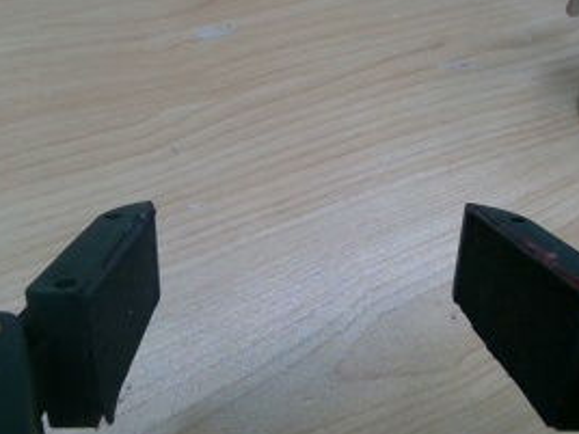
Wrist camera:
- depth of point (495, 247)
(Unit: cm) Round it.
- Point (495, 247) sits about 9 centimetres away.
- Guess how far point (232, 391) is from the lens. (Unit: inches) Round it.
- It's 5 inches away.
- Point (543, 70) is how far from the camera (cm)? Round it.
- Estimated at 24 centimetres.
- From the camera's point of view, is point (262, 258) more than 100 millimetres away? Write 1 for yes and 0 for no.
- 1
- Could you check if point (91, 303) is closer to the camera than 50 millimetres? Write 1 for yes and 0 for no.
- 0
